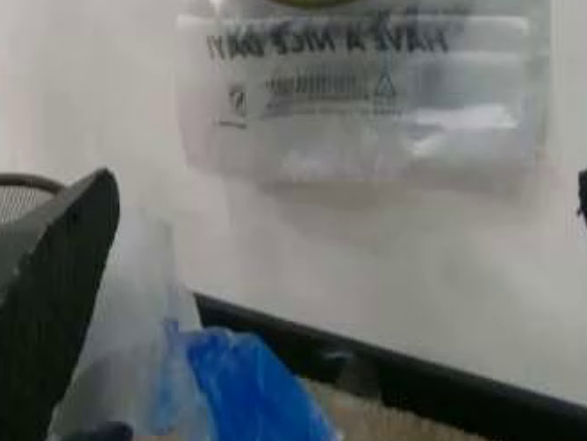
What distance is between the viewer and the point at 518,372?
539mm

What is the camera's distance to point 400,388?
59.1cm

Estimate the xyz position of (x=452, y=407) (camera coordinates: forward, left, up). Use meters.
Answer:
(0.571, -0.156, -0.137)

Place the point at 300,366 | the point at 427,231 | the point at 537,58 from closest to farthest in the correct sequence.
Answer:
the point at 537,58, the point at 427,231, the point at 300,366

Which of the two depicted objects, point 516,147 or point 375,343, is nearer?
point 516,147

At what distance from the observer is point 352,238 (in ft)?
1.875

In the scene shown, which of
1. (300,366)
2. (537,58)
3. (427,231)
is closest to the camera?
(537,58)

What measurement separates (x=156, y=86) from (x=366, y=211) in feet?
0.825

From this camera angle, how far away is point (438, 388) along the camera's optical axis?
0.572 m

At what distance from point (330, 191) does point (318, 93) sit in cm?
9.9

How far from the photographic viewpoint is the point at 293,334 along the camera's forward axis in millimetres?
642

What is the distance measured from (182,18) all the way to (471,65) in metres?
0.251

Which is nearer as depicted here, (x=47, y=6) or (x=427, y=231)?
(x=427, y=231)

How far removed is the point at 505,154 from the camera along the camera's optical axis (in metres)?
0.451

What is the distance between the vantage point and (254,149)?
510 mm

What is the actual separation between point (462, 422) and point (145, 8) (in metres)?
0.445

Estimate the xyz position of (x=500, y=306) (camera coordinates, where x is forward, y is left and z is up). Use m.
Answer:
(0.524, -0.188, -0.058)

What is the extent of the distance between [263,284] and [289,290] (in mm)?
35

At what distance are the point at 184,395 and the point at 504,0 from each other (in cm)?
30.8

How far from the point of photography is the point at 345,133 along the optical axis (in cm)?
48.9

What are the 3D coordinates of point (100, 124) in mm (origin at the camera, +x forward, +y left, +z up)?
(683, 229, 86)

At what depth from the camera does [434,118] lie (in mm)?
464

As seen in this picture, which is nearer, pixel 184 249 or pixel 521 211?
pixel 521 211
